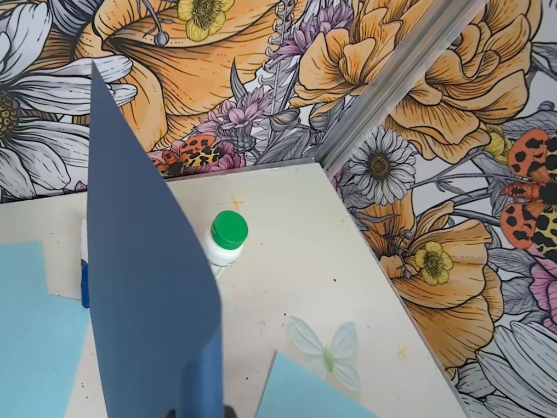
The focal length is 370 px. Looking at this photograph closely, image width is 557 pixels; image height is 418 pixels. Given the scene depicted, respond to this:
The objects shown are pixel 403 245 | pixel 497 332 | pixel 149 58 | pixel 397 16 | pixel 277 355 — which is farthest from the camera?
pixel 403 245

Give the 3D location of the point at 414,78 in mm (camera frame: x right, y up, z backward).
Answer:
(193, 181, -608)

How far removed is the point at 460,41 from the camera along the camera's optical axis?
1.835 feet

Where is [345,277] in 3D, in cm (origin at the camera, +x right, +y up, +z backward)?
(9.4, -9.8, -58.8)

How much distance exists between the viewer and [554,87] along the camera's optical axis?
1.618ft

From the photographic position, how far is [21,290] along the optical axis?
35.8 cm

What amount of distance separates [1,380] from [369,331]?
0.461 meters

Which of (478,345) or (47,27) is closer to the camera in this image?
(47,27)

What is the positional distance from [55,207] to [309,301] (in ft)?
1.189

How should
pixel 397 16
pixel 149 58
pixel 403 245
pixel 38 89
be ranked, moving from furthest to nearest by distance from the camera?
pixel 403 245 > pixel 397 16 > pixel 149 58 > pixel 38 89

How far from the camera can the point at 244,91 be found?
1.584 ft

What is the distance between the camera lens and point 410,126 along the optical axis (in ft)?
2.066

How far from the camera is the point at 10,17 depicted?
262mm

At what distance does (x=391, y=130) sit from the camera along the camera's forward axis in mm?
655

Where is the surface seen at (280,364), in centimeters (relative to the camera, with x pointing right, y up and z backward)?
(-0.2, -18.1, -46.2)

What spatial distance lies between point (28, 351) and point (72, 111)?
0.240 m

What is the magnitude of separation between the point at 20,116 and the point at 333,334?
454mm

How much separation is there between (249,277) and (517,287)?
349 mm

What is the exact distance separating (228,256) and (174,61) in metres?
0.206

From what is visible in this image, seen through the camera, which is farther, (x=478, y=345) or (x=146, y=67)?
(x=478, y=345)

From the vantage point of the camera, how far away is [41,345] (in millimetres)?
341

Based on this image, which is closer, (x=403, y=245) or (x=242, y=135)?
(x=242, y=135)

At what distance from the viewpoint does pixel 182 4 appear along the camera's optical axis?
0.339 m
